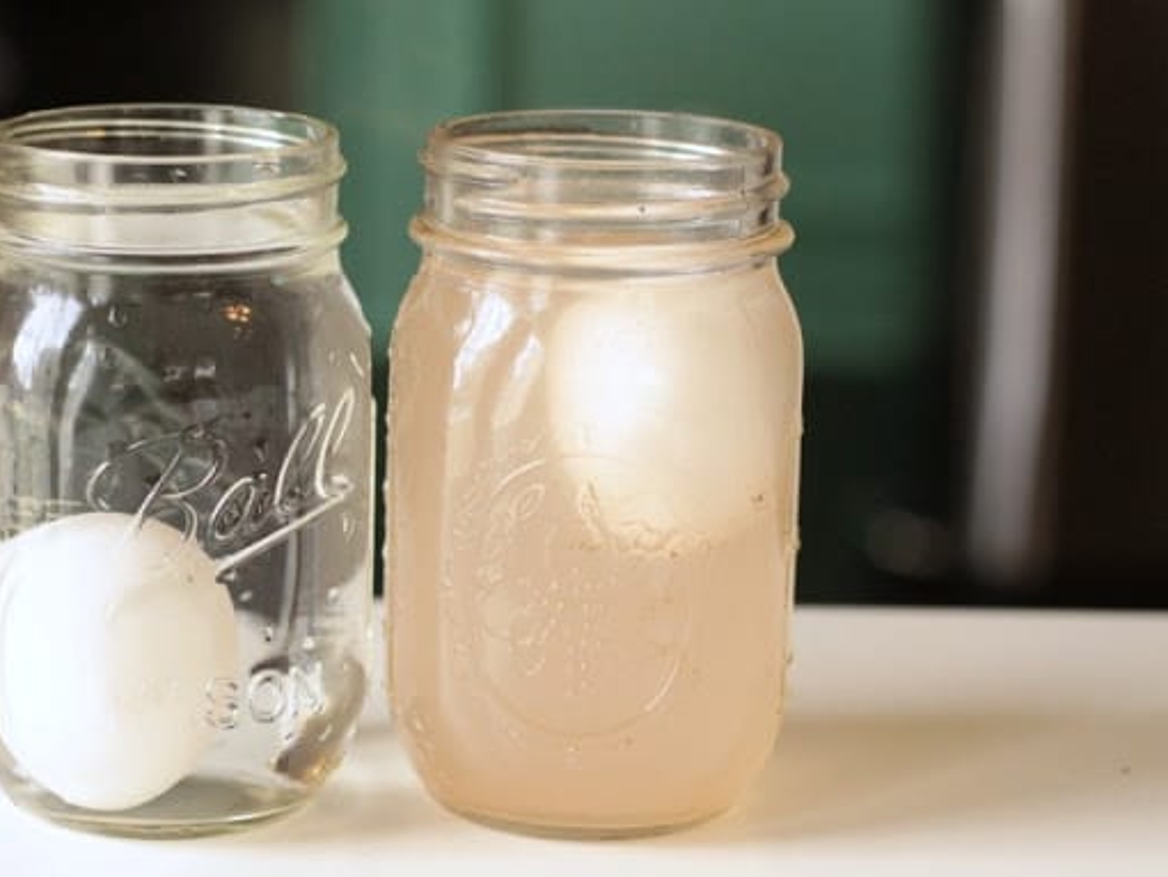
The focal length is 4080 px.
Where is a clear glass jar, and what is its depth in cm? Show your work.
Position in the image: (159, 470)
Opposite edges: (159, 106), (166, 834)
Apparent size = sqrt((166 - 159)^2 + (834 - 106)^2) = 728 px
True size: about 13.7 cm
Distance from the camera = focal length * true size / apparent size = 4080 * 13.7 / 728 = 76.8 cm
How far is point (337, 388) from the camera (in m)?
0.781
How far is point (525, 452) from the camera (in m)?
0.762
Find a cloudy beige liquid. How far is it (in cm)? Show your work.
Position in the image: (589, 541)
Opposite edges: (580, 830), (598, 280)
Apparent size = sqrt((598 - 580)^2 + (830 - 280)^2) = 550 px
True size: about 10.3 cm
Distance from the camera = focal length * true size / apparent size = 4080 * 10.3 / 550 = 76.4 cm
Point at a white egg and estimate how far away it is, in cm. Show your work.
Position in the image: (108, 656)
Opposite edges: (106, 514), (108, 809)
Apparent size = sqrt((108 - 106)^2 + (809 - 514)^2) = 295 px
True size: about 5.5 cm
Distance from the camera = focal length * true size / apparent size = 4080 * 5.5 / 295 = 76.1 cm
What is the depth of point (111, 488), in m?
0.765
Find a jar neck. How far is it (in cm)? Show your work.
Position in the image: (605, 188)
Opposite edges: (427, 184), (784, 193)
Apparent size = sqrt((784 - 427)^2 + (193 - 184)^2) = 357 px
True size: about 6.7 cm
Distance from the camera = focal length * true size / apparent size = 4080 * 6.7 / 357 = 76.6 cm
